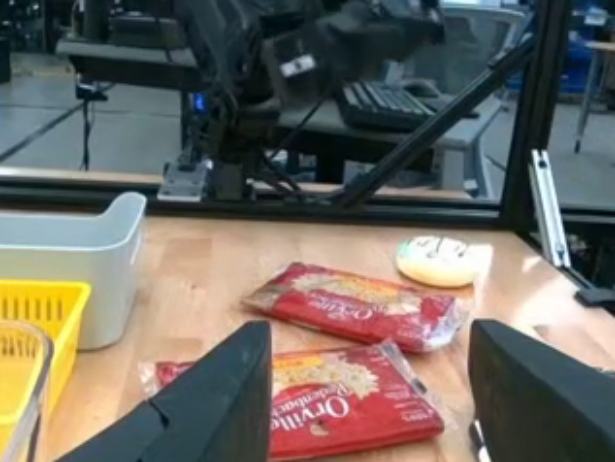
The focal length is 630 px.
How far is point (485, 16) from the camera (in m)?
1.693
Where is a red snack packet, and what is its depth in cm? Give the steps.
Location: (363, 309)
Edge pixels: (262, 286), (455, 329)
Span in the image = √((455 − 262)² + (329 − 286)²) = 198 px
Real span ≈ 16.8 cm
Distance from the camera = focal length × real span / span in the image = 630 × 16.8 / 198 = 53.5 cm
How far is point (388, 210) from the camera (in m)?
0.771
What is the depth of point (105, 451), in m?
0.063
